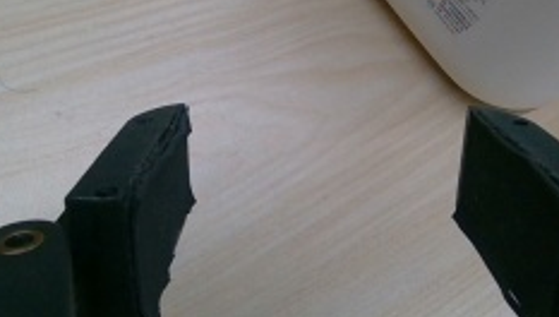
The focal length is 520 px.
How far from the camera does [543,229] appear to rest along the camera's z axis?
8.0 centimetres

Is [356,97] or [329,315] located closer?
[329,315]

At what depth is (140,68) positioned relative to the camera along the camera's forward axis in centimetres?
19.5

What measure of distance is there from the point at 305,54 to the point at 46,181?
10.9cm

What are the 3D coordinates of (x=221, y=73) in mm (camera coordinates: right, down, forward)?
(-22, -33, 201)

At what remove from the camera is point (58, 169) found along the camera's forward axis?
0.172 meters

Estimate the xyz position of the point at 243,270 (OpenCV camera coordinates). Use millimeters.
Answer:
(-11, 35, 169)

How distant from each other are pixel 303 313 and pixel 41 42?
0.135 metres

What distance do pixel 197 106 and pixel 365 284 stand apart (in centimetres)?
8.6

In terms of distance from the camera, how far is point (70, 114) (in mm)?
181

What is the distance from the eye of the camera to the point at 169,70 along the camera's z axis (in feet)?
0.647

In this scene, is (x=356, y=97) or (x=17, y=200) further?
(x=356, y=97)

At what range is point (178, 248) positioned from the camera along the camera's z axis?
0.168m

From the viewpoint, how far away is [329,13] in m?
0.227

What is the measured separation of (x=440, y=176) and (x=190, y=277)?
0.328 ft

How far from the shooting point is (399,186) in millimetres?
194

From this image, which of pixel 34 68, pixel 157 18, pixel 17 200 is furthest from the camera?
pixel 157 18

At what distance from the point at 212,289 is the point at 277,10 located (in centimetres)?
12.0

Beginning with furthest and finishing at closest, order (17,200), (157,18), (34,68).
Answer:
(157,18) → (34,68) → (17,200)

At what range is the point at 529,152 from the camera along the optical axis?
85mm

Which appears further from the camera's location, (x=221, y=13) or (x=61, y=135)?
(x=221, y=13)

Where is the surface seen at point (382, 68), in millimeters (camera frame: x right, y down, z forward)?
(44, -38, 218)

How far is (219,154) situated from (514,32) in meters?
0.110
